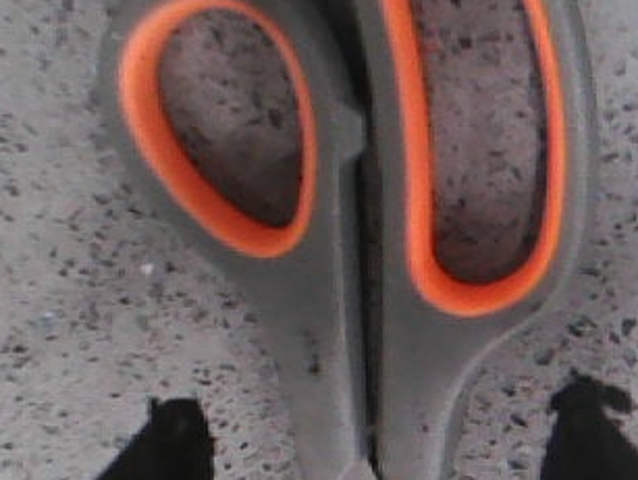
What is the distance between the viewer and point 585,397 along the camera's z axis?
6.46 inches

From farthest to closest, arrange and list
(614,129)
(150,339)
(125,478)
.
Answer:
1. (150,339)
2. (614,129)
3. (125,478)

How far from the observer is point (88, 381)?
0.185 metres

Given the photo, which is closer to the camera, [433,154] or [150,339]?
[433,154]

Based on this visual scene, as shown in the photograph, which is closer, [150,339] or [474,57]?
[474,57]

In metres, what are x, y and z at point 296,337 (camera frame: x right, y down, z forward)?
(-0.004, 0.016, 0.167)

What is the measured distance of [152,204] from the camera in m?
0.170

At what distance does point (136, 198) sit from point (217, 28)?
0.106 ft

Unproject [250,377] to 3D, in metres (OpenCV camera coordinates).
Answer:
(-0.012, 0.023, 0.178)

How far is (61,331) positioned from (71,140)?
0.112ft

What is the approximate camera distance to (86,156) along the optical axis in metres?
0.175

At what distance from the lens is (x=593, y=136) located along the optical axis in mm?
147

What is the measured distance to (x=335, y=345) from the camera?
164 millimetres

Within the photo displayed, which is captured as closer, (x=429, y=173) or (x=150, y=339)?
(x=429, y=173)

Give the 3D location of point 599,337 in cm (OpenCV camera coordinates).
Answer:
(4.4, 1.5, 16.1)

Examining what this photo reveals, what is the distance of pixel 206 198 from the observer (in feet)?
0.550

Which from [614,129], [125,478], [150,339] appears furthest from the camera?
[150,339]

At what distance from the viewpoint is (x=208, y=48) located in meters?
0.165

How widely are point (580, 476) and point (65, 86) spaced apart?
111 millimetres

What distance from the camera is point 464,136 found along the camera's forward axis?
0.158 meters

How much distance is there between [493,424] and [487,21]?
66mm
